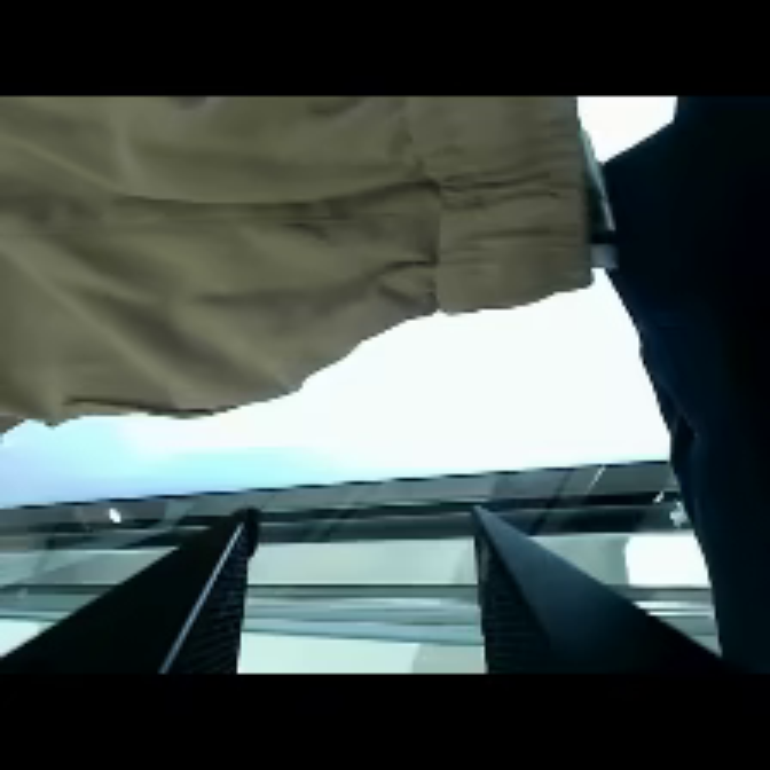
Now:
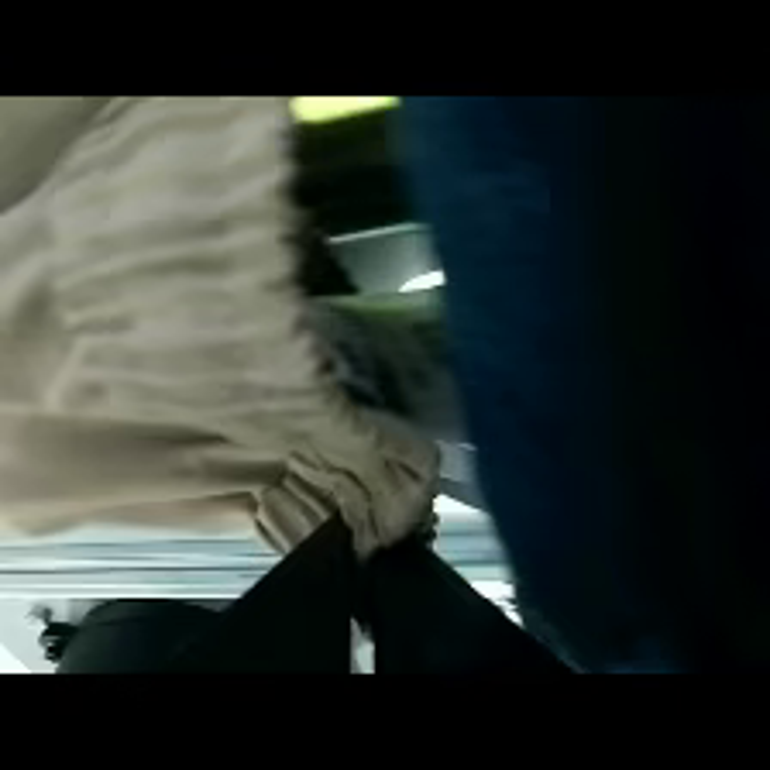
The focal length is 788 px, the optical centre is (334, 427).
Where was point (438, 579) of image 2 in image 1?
on the gripper
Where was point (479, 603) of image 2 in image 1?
on the gripper
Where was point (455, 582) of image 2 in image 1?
on the gripper
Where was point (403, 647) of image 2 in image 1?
on the gripper
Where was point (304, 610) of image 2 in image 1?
on the gripper
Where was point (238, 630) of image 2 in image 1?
on the gripper
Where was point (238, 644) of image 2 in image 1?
on the gripper
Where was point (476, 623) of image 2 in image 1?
on the gripper
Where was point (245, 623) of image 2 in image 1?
on the gripper
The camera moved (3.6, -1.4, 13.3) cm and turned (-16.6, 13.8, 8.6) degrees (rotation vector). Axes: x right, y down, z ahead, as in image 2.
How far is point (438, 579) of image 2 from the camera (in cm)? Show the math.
In image 1: it moves with the camera, so can't triangulate
Estimated depth ≈ 12.8 cm
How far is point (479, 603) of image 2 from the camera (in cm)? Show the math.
In image 1: it moves with the camera, so can't triangulate
Estimated depth ≈ 11.9 cm
